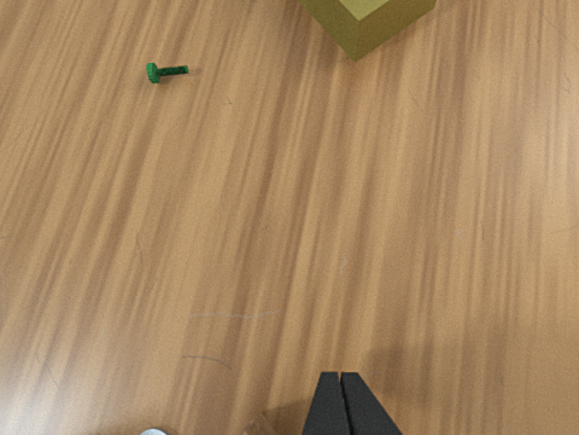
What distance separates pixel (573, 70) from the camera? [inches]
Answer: Estimated at 6.9 inches.
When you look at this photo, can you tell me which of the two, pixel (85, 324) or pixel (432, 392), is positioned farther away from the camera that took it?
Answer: It's pixel (85, 324).
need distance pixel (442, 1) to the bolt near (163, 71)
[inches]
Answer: It comes to 5.7 inches.
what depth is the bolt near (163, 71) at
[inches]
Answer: Looks like 7.6 inches.
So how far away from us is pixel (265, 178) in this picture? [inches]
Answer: Around 7.0 inches.
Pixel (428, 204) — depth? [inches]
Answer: Its depth is about 6.6 inches.
